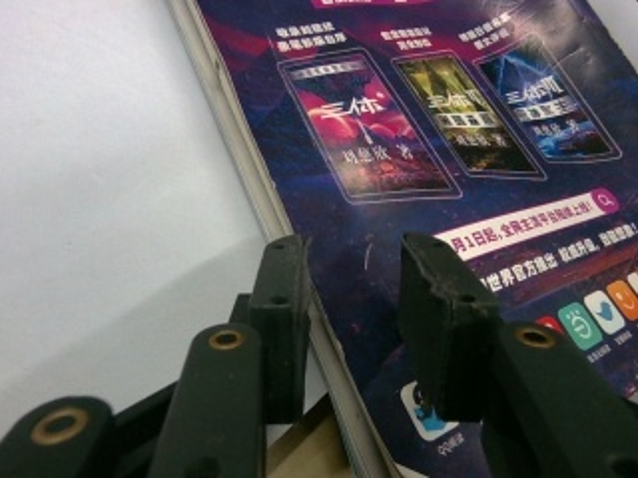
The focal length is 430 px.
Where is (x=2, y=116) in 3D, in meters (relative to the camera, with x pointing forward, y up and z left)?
(0.120, 0.034, 0.088)

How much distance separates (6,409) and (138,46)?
0.119 m

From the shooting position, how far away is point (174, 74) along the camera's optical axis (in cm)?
14.9

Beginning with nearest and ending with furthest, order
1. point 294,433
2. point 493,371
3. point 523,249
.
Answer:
1. point 493,371
2. point 294,433
3. point 523,249

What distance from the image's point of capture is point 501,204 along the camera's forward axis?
0.475 ft

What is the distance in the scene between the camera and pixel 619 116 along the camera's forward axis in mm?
183

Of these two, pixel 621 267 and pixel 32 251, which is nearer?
pixel 32 251

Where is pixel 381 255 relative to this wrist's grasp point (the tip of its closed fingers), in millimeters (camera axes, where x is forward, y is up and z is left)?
(1, 3, -7)

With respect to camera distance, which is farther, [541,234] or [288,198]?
[541,234]

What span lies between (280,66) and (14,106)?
0.079 meters

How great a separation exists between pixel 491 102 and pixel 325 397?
13.2 cm

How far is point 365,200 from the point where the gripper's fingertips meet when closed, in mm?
22

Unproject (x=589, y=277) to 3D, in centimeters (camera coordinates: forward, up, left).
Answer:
(14.1, -1.3, -8.8)

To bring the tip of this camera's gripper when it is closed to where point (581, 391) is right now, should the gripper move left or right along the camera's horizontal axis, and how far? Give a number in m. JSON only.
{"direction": "right", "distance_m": 0.024}

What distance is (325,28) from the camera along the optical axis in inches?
6.40

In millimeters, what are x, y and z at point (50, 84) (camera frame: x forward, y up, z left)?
(130, 47, 81)

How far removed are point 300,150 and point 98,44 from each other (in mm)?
81

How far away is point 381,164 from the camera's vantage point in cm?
13.5

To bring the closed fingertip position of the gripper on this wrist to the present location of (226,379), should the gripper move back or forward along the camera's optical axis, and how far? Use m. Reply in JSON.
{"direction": "back", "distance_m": 0.056}

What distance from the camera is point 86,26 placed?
147 millimetres

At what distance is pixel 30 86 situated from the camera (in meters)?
0.128

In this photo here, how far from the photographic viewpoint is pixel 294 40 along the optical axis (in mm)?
152

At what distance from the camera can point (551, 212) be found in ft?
0.496

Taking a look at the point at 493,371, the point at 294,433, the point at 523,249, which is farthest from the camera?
the point at 523,249

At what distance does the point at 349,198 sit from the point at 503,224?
55 millimetres

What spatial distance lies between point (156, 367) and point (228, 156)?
0.220 ft

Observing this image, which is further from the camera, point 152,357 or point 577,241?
point 577,241
